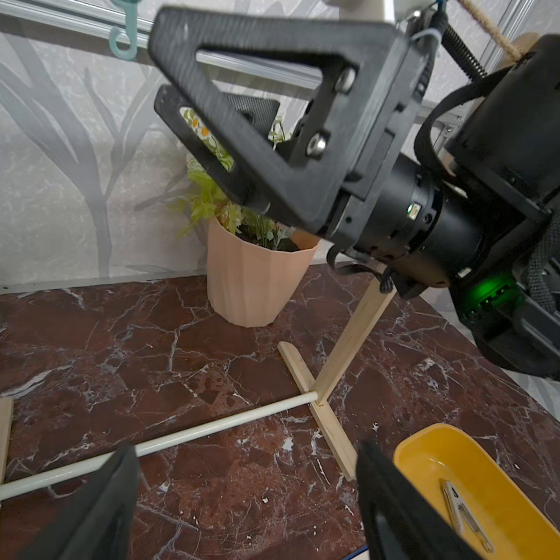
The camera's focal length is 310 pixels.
Query: how far is the hand from the thin white bar near column 39, row 481 at the finger tips
Measure in metres. Roughly is fine. Leave out the unit.
Result: 0.35
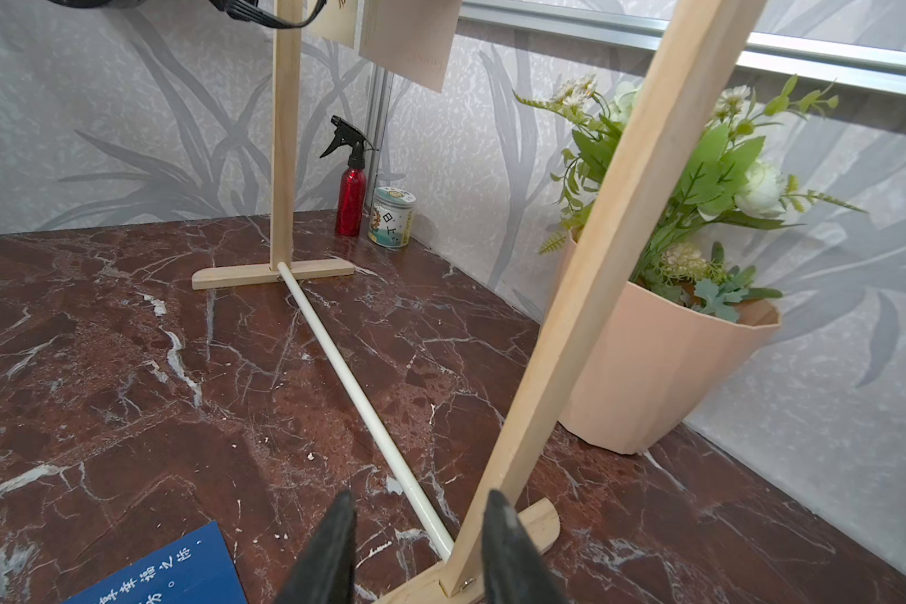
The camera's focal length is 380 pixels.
Query: how far is the hand from the calligraphy card near column 183, row 585 at the finger tips
Measure in metres. Roughly is fine. Leave out the unit.
Result: 0.24
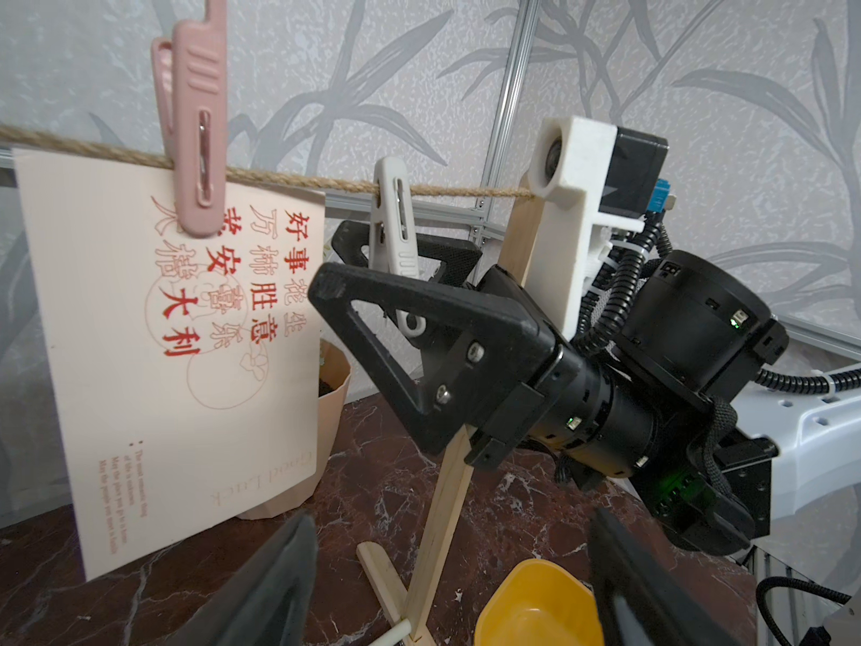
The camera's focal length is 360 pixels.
Query: how far is the hand from the pink plastic clothespin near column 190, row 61 at the finger tips
Measure in metres. Roughly is fine. Leave out the unit.
Result: 0.14
